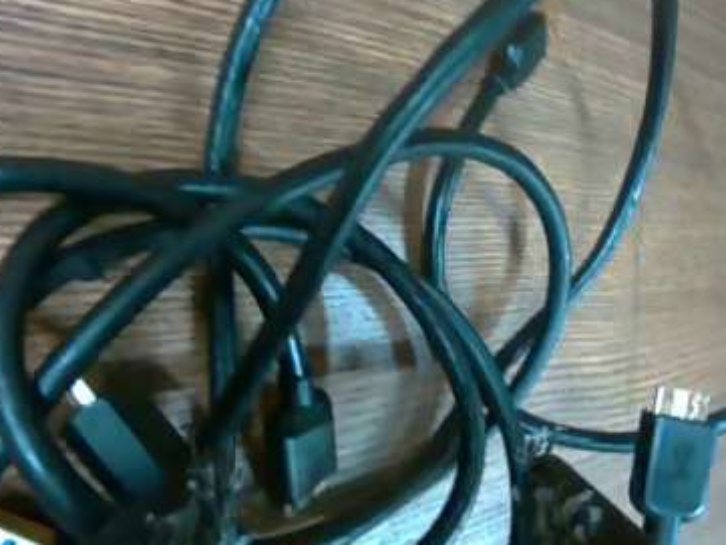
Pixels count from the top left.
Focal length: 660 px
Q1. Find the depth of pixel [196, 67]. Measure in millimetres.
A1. Looks like 134 millimetres.

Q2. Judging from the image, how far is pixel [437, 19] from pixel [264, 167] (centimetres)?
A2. Roughly 7.0 centimetres.

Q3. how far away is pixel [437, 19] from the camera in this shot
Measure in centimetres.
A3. It's about 17.7 centimetres away.

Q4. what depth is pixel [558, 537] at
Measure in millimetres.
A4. Pixel [558, 537] sits about 80 millimetres away.

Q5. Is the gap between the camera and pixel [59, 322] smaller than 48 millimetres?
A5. nope

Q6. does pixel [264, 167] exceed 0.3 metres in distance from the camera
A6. nope

